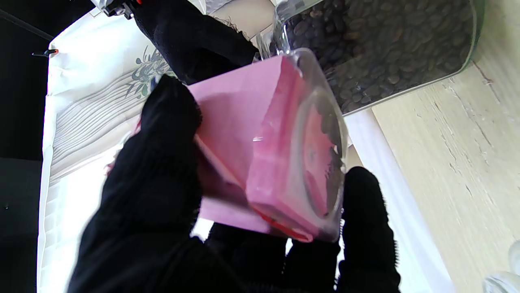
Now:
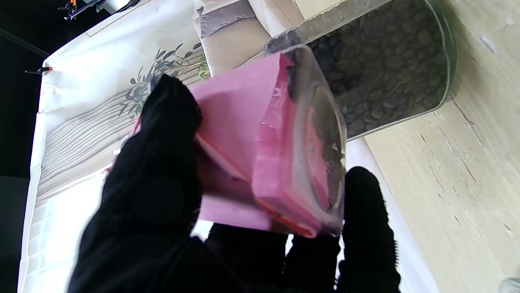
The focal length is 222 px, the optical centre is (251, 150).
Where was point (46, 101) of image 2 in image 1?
[54, 84]
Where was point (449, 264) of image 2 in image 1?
[457, 235]
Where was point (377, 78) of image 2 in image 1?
[395, 34]
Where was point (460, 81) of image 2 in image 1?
[481, 37]
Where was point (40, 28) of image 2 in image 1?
[43, 10]
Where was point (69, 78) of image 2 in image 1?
[75, 60]
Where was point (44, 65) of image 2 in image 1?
[51, 47]
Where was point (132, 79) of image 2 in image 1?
[138, 59]
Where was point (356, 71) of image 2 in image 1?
[373, 27]
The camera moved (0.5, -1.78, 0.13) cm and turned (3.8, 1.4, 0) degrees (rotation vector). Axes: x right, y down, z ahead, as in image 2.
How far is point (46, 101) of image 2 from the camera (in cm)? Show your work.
In image 1: (54, 84)
Lens distortion: small
Without the rotation = (54, 84) rotated by (-3.8, -1.4, 0) degrees = (48, 98)
Shift in y = 98 - 101 = -3 px, too small to triangulate
Depth: about 104.5 cm
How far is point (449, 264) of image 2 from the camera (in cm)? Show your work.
In image 1: (457, 235)
Lens distortion: small
Without the rotation = (457, 235) rotated by (-3.8, -1.4, 0) degrees = (453, 250)
Shift in y = 250 - 264 = -14 px
Pixels from centre = 250 - 150 = 100 px
Depth = (focal length * move down - pixels from centre * move ahead) / shift = (222 * (-1.78) - 100 * 0.13) / (-14) = (-395.16 - 13) / (-14) = -408.16 / (-14) = 29.2 cm
